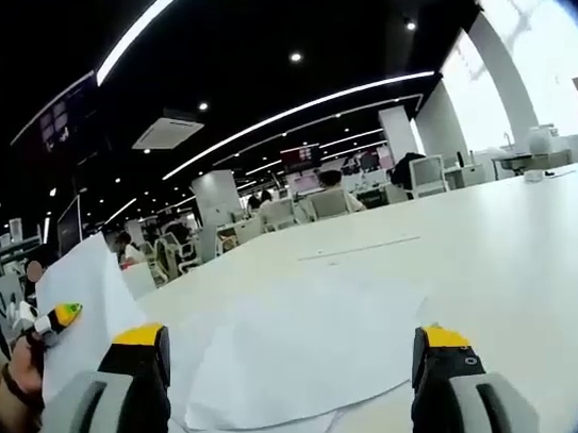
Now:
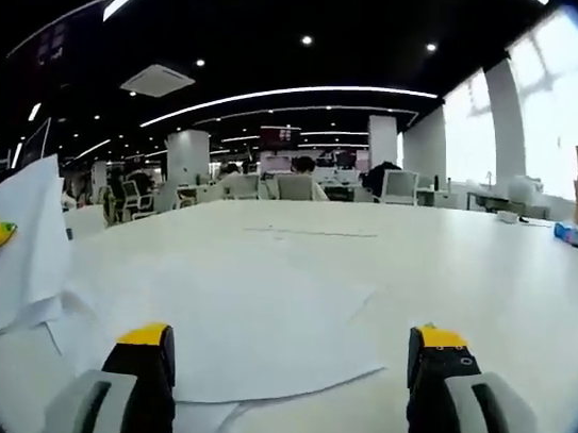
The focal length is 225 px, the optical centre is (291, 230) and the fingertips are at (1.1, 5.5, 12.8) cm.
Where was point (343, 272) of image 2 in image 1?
[394, 283]
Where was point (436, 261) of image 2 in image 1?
[475, 248]
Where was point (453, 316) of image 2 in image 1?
[504, 301]
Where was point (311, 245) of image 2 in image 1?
[359, 262]
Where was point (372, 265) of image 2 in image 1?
[418, 269]
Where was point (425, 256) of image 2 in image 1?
[464, 247]
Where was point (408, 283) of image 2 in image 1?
[453, 279]
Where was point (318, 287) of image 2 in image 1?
[375, 303]
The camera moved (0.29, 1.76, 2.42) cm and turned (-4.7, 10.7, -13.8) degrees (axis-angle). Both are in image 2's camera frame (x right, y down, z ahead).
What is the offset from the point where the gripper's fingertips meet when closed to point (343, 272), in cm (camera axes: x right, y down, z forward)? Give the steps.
Same point in image 1: (394, 283)
Lens distortion: small
Without the rotation = (394, 283) rotated by (4.7, -10.7, 13.8) degrees = (334, 278)
Parallax in x = 334 - 343 = -9 px, too small to triangulate
Depth by eye ≈ 26.5 cm
Right of the camera ≈ 6.3 cm
Down from the camera ≈ 5.2 cm
From the fingertips = (right, down, depth) - fingertips = (6.3, 5.2, 26.5) - (1.1, 5.5, 12.8) = (5.2, -0.3, 13.7) cm
If I closed now, would that point be between the fingertips? no
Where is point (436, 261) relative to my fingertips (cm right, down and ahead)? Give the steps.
Same point in image 1: (475, 248)
Lens distortion: too large to triangulate
Depth by eye ≈ 28.7 cm
Right of the camera ≈ 22.1 cm
Down from the camera ≈ 4.7 cm
From the fingertips = (right, down, depth) - fingertips = (22.1, 4.7, 28.7) - (1.1, 5.5, 12.8) = (21.0, -0.8, 15.9) cm
If I closed now, would that point be between the fingertips? no
